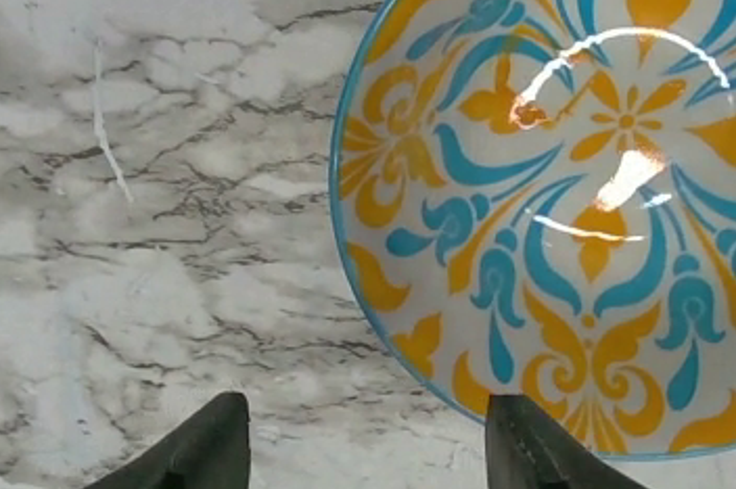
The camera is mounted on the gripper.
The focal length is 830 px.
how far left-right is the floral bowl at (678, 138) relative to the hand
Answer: That's 6.9 cm to the right.
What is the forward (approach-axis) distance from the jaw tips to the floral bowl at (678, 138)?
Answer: It's 6.4 cm.
